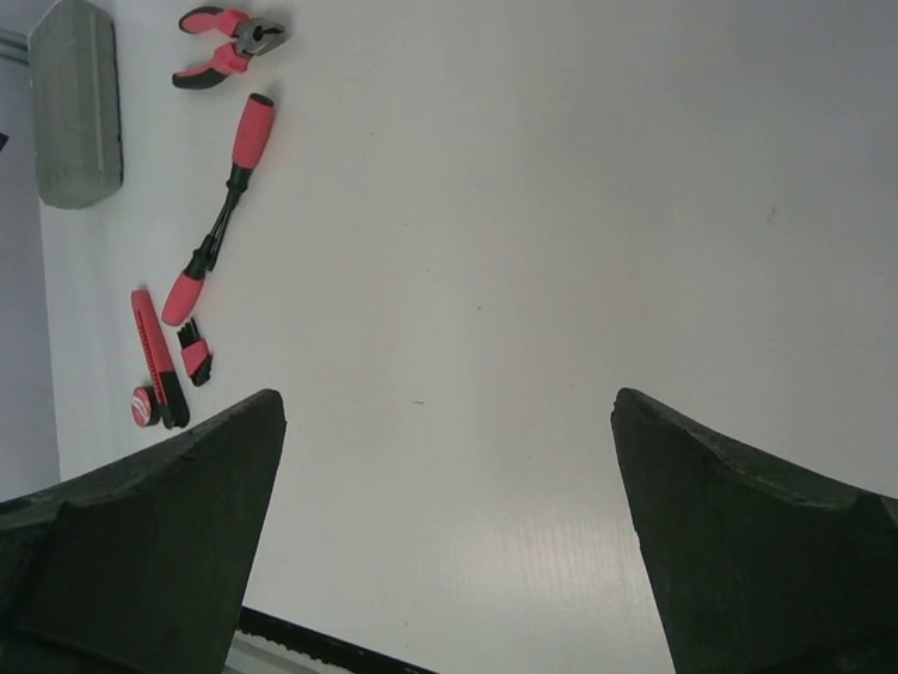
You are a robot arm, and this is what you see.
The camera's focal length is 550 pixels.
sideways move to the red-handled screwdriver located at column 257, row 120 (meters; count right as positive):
-0.15
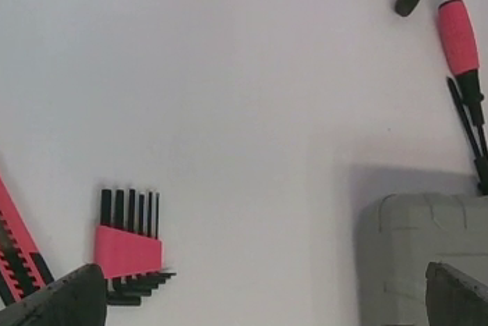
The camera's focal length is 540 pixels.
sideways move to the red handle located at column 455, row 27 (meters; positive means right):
+0.14
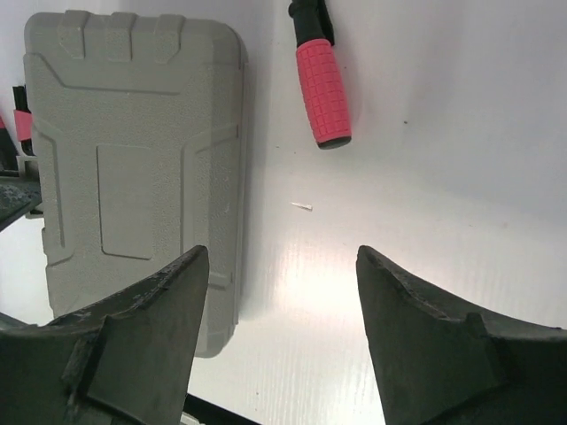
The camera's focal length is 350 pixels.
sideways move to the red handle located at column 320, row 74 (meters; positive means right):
+0.02
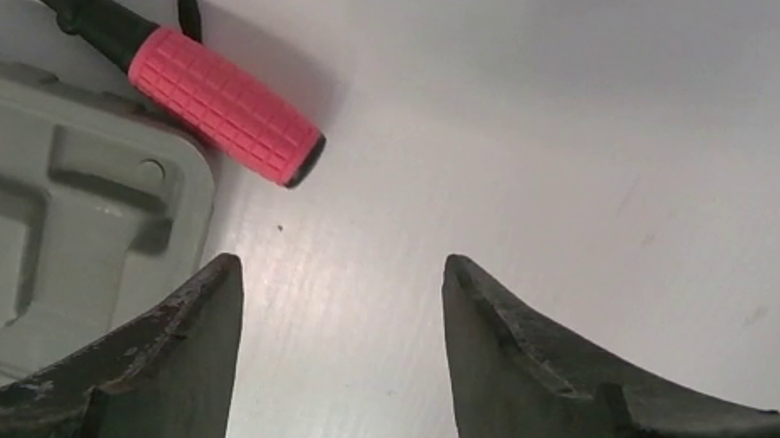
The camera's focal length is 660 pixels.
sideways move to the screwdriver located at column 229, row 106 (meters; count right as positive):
-0.03
